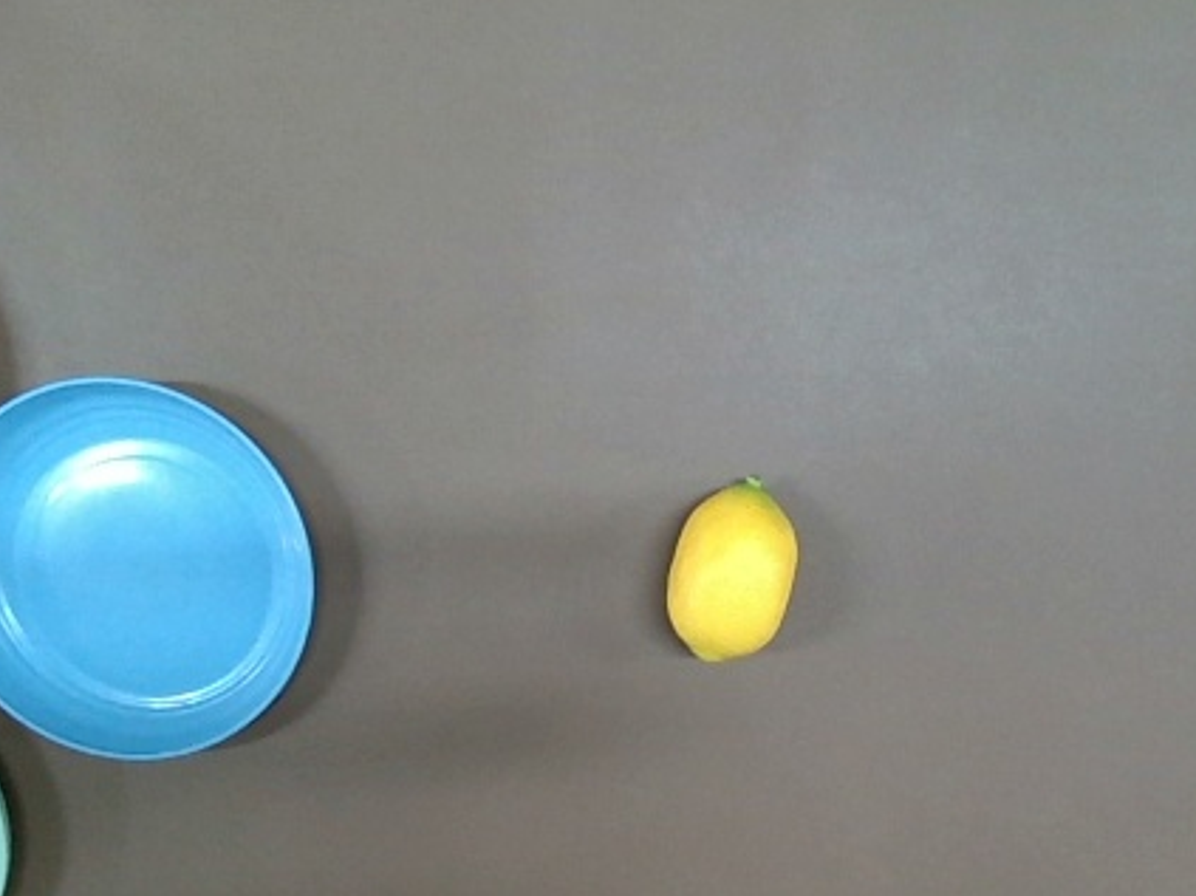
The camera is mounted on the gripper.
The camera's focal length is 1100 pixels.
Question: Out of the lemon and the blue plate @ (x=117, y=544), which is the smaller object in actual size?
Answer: lemon

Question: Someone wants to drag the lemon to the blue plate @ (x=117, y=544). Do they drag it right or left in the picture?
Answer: left

